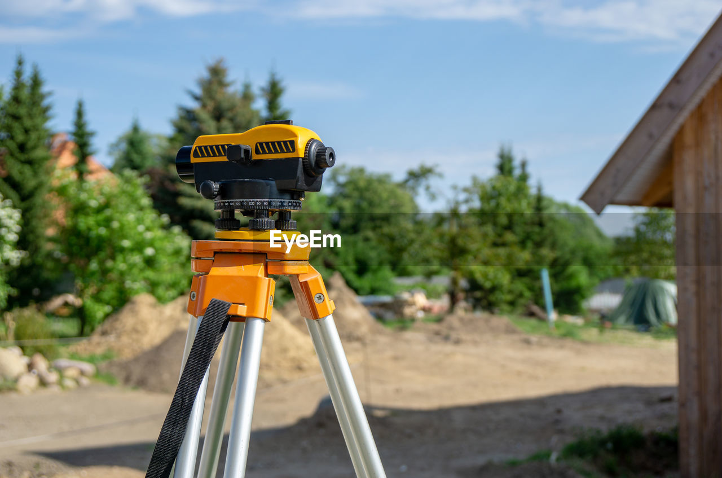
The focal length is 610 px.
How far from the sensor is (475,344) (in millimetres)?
15070

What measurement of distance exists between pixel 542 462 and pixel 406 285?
19.7 meters

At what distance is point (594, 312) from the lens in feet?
76.6

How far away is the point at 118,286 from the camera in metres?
14.0

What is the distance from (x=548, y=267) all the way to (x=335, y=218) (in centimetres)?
990

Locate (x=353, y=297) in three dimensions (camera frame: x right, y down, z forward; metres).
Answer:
(-0.20, 1.57, 16.34)

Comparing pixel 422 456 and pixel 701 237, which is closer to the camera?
pixel 701 237

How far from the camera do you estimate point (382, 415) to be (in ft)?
27.5

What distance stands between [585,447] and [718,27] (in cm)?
402

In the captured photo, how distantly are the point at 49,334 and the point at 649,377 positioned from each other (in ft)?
36.6

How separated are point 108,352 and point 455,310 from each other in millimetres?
11277

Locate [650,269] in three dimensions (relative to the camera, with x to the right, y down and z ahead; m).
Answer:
(9.61, 1.01, 20.36)

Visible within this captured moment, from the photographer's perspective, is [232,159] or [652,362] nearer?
[232,159]

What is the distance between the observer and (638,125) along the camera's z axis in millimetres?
5055

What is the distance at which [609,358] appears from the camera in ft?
44.1

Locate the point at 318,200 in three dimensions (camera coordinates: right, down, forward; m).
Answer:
(-2.36, -2.15, 34.31)

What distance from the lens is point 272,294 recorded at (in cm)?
161

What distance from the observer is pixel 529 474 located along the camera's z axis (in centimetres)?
527

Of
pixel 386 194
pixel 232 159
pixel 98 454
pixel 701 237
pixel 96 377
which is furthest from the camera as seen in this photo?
pixel 386 194

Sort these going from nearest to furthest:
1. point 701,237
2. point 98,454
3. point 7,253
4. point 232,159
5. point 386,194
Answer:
point 232,159
point 701,237
point 98,454
point 7,253
point 386,194

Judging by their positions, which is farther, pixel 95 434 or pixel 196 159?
pixel 95 434

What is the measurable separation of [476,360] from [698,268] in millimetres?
8142

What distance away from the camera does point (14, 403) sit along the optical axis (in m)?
8.64
